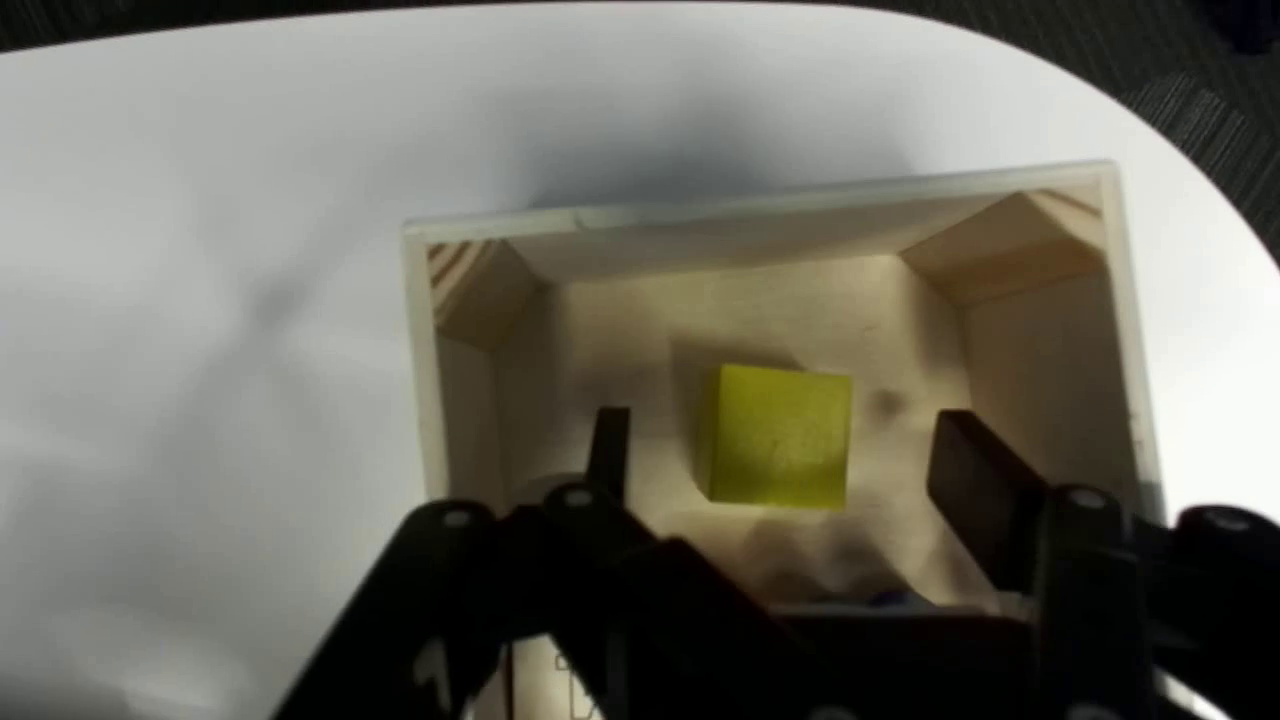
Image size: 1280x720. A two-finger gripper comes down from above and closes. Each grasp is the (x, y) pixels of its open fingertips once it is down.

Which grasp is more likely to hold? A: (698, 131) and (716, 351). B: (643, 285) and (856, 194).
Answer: A

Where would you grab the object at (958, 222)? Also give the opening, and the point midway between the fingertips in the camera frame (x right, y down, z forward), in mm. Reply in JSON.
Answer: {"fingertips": [[746, 177], [752, 300]], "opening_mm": 28, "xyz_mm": [23, -28, 162]}

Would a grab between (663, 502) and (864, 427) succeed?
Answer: Yes

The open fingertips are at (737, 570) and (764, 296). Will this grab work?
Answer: No

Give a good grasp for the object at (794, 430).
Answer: [[655, 421], [863, 443]]

